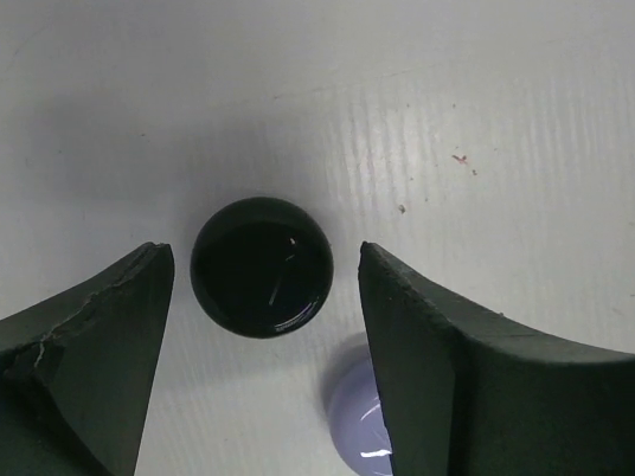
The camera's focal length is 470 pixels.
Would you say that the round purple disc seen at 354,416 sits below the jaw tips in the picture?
Yes.
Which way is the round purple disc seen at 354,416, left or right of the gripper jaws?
I'd say right.
